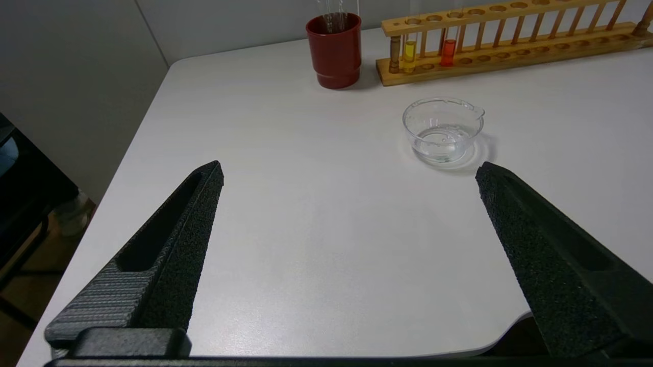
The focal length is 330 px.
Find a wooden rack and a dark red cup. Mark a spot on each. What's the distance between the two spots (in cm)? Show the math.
Wooden rack: at (563, 45), depth ≈ 48.9 cm
Dark red cup: at (334, 46), depth ≈ 46.4 cm
Gap across the image ≈ 34.5 cm
Depth gap = 48.9 - 46.4 = 2.5 cm
Total distance = sqrt(gap across the image^2 + depth gap^2) = sqrt(34.5^2 + 2.5^2) = 34.6 cm
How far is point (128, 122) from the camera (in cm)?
79.6
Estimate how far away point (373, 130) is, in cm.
43.2
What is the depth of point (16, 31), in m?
0.621
